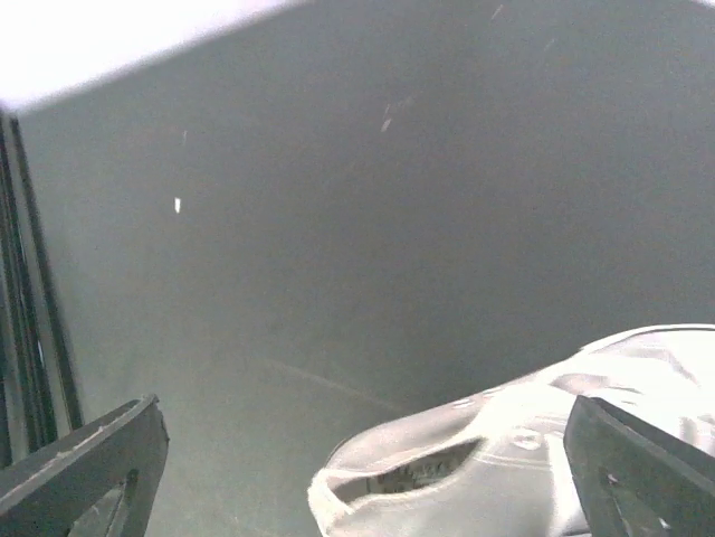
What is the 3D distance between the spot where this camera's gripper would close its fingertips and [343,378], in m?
0.200

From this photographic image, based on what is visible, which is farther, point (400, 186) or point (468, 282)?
point (400, 186)

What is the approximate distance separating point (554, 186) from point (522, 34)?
0.255 m

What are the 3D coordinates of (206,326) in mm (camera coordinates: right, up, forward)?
(-110, -42, 328)

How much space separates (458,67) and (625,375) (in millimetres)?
381

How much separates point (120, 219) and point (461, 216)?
310 mm

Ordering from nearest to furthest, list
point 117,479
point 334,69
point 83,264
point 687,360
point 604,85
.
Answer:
1. point 117,479
2. point 687,360
3. point 83,264
4. point 604,85
5. point 334,69

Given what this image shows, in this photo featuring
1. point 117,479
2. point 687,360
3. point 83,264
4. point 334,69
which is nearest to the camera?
point 117,479

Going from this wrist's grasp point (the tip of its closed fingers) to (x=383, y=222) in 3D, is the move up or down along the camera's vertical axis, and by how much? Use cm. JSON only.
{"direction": "up", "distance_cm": 7.3}

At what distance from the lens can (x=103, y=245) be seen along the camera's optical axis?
0.388m

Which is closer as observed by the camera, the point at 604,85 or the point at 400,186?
the point at 400,186

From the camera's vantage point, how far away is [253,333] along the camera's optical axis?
0.320 metres

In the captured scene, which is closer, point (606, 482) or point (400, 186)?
point (606, 482)

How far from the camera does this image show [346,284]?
1.099 feet

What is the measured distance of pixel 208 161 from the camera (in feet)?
1.439

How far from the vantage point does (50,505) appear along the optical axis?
0.062 metres

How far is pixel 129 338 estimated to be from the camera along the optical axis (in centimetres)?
32.9

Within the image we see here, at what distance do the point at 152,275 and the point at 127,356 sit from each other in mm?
72

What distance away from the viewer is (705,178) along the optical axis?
1.169ft

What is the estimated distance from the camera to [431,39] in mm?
528

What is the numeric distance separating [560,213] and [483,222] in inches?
2.46

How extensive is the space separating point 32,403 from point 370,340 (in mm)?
241

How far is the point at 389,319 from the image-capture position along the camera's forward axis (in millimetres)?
314

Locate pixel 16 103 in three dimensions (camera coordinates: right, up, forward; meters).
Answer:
(-0.418, 0.207, 0.537)

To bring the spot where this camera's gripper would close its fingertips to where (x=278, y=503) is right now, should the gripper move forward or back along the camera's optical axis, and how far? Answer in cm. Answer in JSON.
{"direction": "forward", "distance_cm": 15.7}

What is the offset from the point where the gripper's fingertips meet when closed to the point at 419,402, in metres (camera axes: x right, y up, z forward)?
(0.039, -0.050, 0.182)

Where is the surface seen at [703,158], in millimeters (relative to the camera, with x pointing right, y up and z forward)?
(299, 95, 369)
